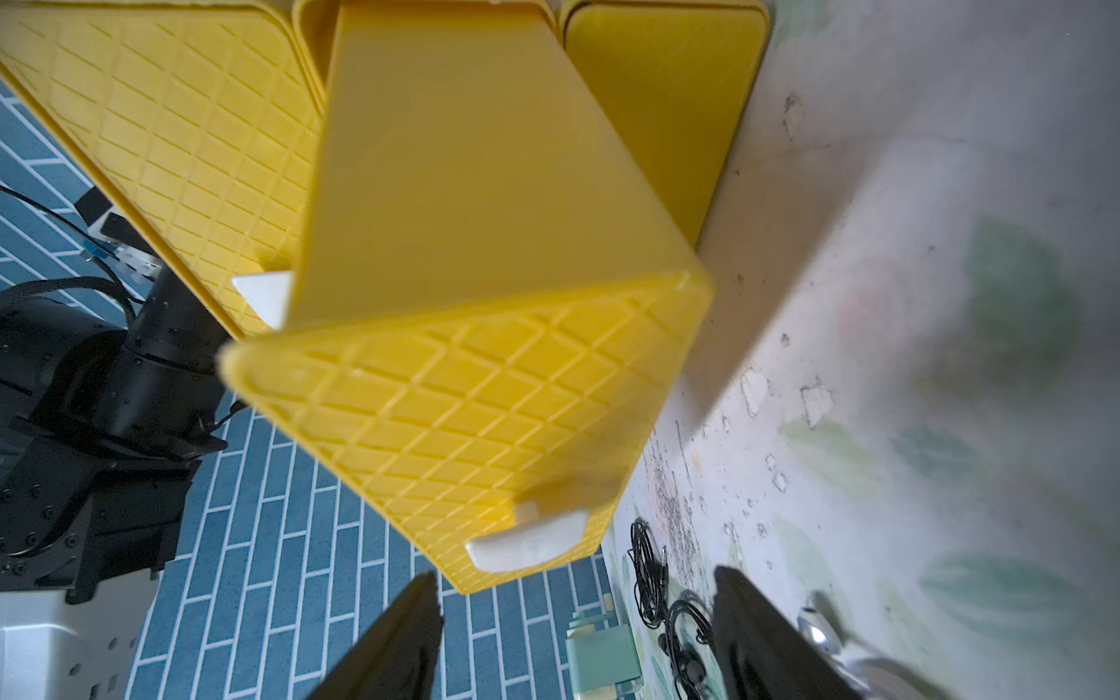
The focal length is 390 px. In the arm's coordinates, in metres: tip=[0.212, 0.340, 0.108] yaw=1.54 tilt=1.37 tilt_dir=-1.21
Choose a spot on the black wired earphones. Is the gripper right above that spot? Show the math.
Black wired earphones: at (650, 570)
Where the gripper would land: (923, 500)
Gap right in the image ≈ -0.056 m
Gap up in the image ≈ -0.252 m
Image right, in the arm's axes = (cos(yaw), sin(yaw)) = (cos(1.54), sin(1.54)) = (0.031, 1.000)
Image up, in the arm's axes = (-sin(yaw), cos(yaw)) = (-1.000, 0.031)
Move = gap right × image right + gap up × image up = -0.056 × (0.031, 1.000) + (-0.252) × (-1.000, 0.031) = (0.250, -0.064) m
Goal = tip + move = (0.212, 0.340) + (0.250, -0.064) = (0.462, 0.276) m
Length of the move = √(0.250² + (-0.064)²) = 0.258 m
Lined up (within 0.02 m)? 0.258 ≥ 0.02, so no
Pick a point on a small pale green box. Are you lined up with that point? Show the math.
Small pale green box: at (603, 660)
Where the gripper would land: (923, 500)
Gap right in the image ≈ -0.025 m
Gap up in the image ≈ -0.442 m
Image right, in the arm's axes = (cos(yaw), sin(yaw)) = (cos(1.54), sin(1.54)) = (0.031, 1.000)
Image up, in the arm's axes = (-sin(yaw), cos(yaw)) = (-1.000, 0.031)
Move = gap right × image right + gap up × image up = -0.025 × (0.031, 1.000) + (-0.442) × (-1.000, 0.031) = (0.441, -0.039) m
Goal = tip + move = (0.212, 0.340) + (0.441, -0.039) = (0.653, 0.301) m
Length of the move = √(0.441² + (-0.039)²) = 0.443 m
Lined up (within 0.02 m)? 0.443 ≥ 0.02, so no
